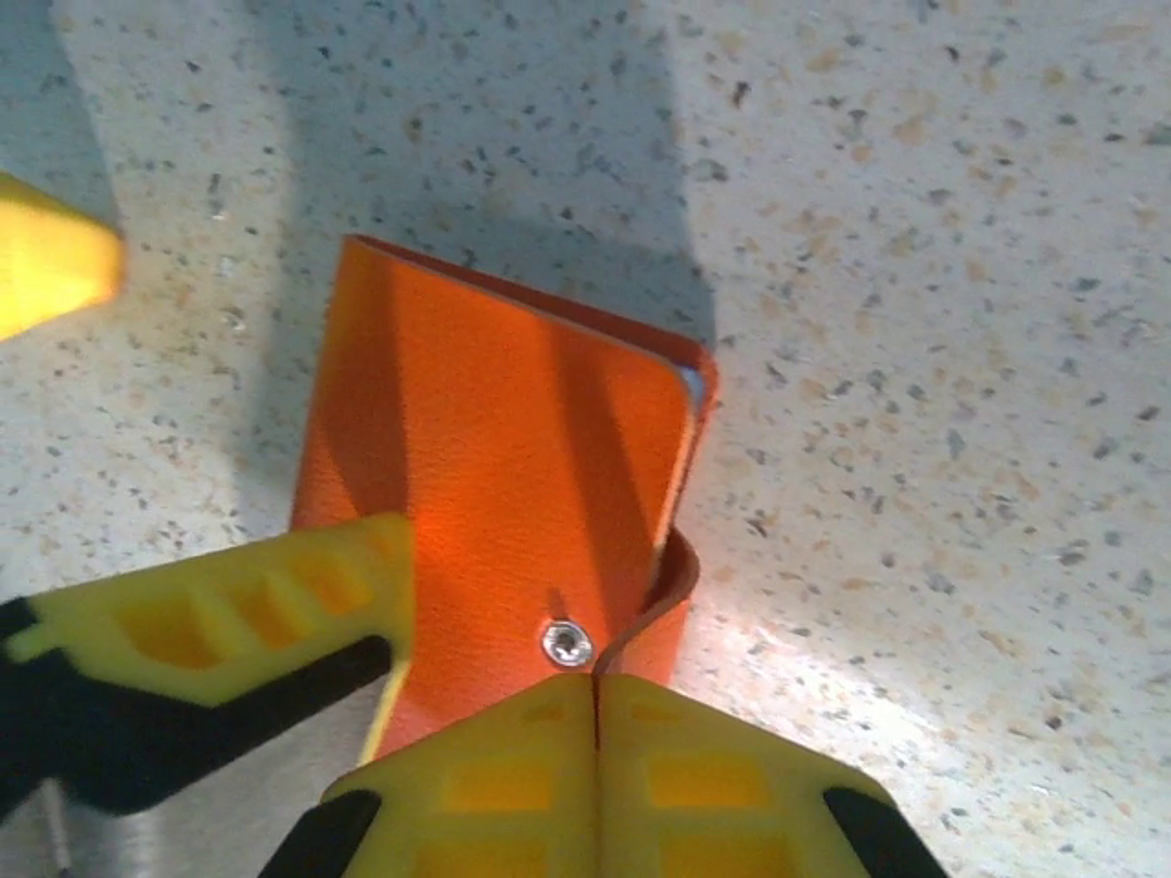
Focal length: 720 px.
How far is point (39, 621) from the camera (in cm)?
6.8
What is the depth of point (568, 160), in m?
0.119
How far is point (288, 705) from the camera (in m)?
0.076
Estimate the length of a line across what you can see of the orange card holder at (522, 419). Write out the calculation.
Real size ≈ 7.3 cm
Edge pixels: (299, 479), (694, 558)
Size in pixels = sqrt((694 - 299)^2 + (558 - 479)^2) = 403 px
